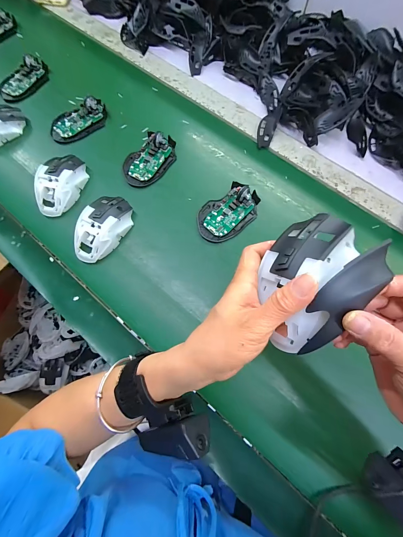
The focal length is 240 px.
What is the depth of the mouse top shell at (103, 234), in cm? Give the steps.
Opposite edges: (123, 199), (78, 258)
Actual size ≈ 12.0 cm
Apparent size = sqrt((123 - 78)^2 + (258 - 199)^2) = 74 px
Distance = focal length * actual size / apparent size = 240 * 12.0 / 74 = 38.9 cm
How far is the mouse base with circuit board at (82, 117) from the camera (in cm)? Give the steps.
Opposite edges: (53, 140), (104, 105)
Actual size ≈ 12.0 cm
Apparent size = sqrt((104 - 53)^2 + (140 - 105)^2) = 62 px
Distance = focal length * actual size / apparent size = 240 * 12.0 / 62 = 46.5 cm
